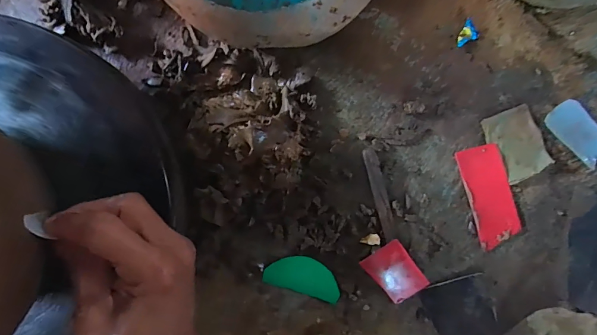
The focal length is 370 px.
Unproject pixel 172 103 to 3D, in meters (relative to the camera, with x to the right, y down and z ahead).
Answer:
(-0.133, -0.068, 0.394)

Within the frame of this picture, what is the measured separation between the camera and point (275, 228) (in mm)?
400

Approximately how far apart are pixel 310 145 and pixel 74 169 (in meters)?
0.224

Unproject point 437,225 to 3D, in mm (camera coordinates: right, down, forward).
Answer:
(154, 64, 410)

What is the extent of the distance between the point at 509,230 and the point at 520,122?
0.119m

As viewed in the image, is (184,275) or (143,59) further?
(143,59)

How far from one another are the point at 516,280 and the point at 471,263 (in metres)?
0.059

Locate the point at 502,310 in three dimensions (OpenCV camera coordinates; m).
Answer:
(0.228, 0.160, 0.414)

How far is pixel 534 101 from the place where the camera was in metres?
0.410

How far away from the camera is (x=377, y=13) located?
0.406m

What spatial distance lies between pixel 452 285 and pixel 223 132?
0.299 m

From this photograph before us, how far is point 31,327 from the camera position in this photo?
32.1 cm

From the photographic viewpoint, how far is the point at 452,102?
0.410 meters

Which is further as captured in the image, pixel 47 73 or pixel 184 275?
pixel 47 73

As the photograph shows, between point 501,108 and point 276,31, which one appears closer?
point 276,31

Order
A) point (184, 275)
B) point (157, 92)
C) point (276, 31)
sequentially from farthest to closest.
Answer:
point (157, 92), point (276, 31), point (184, 275)

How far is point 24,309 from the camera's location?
263mm

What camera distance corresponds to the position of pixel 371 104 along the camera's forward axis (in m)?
0.409

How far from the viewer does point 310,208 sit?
398 mm

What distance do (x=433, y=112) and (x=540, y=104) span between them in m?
0.119

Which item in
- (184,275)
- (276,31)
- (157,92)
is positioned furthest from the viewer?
(157,92)

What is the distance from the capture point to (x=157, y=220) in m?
0.266

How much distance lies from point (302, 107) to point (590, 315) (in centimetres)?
36.2
